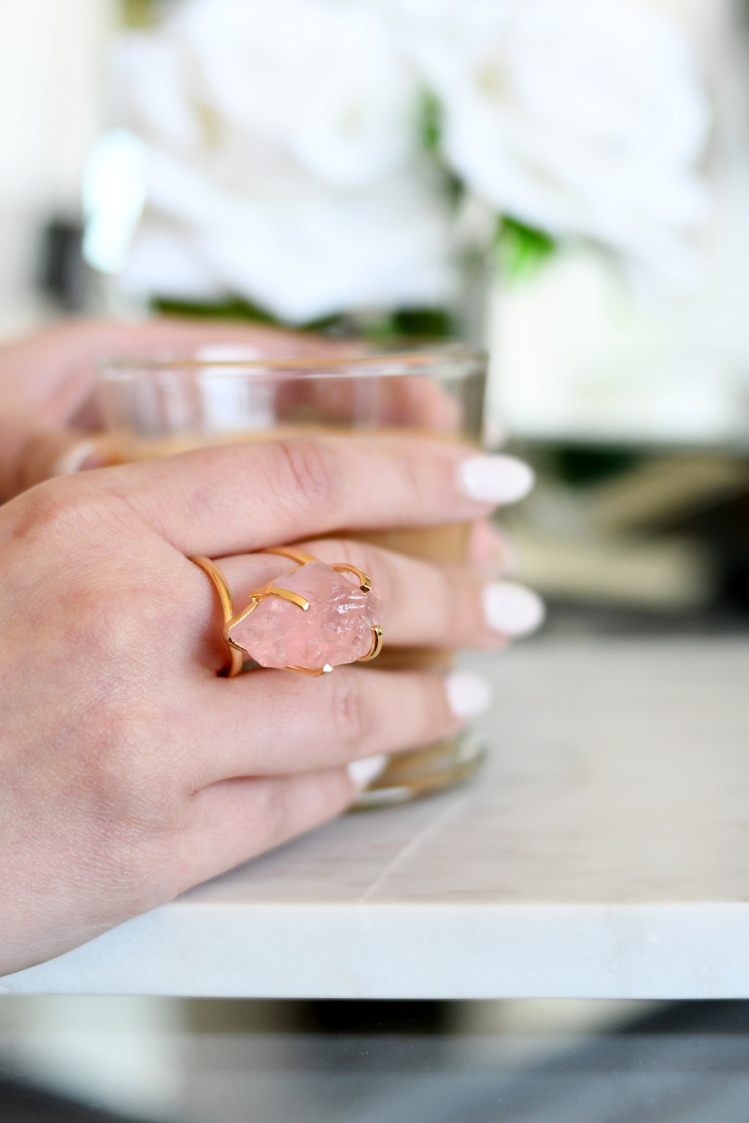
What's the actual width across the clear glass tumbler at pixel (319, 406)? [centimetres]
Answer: It measures about 7.5 centimetres.
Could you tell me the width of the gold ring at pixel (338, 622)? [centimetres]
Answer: 2.2 centimetres wide.
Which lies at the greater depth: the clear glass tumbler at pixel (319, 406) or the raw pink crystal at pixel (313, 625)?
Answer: That would be the clear glass tumbler.
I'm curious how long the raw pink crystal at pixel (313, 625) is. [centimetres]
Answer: It's 2.6 centimetres long.
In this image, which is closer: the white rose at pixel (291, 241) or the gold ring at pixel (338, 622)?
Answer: The gold ring is in front.
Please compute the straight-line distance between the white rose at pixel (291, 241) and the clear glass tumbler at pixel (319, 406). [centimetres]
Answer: My estimate is 12.7 centimetres.
